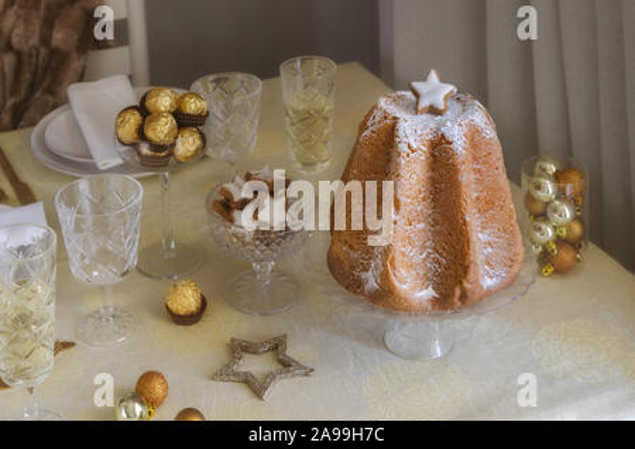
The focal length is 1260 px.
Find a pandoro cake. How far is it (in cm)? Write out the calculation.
Pixel: (432, 205)
Edges: (429, 309), (435, 75)
Size in the image = √((435 - 429)² + (309 - 75)²) = 234 px
True size ≈ 21.2 cm
Distance = focal length × true size / size in the image = 1260 × 21.2 / 234 = 114.2 cm
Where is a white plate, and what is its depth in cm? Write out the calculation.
Pixel: (72, 151)
Edges: (31, 137), (153, 174)
Size in the image = √((153 - 31)² + (174 - 137)²) = 127 px
True size ≈ 15.3 cm
Distance = focal length × true size / size in the image = 1260 × 15.3 / 127 = 151.8 cm
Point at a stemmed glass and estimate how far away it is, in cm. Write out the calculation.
Pixel: (102, 246)
Edges: (99, 175), (106, 343)
Size in the image = √((106 - 99)² + (343 - 175)²) = 168 px
True size ≈ 16.1 cm
Distance = focal length × true size / size in the image = 1260 × 16.1 / 168 = 120.8 cm
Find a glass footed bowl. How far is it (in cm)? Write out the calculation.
Pixel: (263, 263)
Edges: (216, 187), (282, 311)
Size in the image = √((282 - 216)² + (311 - 187)²) = 140 px
True size ≈ 14.3 cm
Distance = focal length × true size / size in the image = 1260 × 14.3 / 140 = 128.7 cm
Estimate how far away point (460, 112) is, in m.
1.16
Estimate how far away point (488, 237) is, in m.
1.16
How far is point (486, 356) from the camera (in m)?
1.21
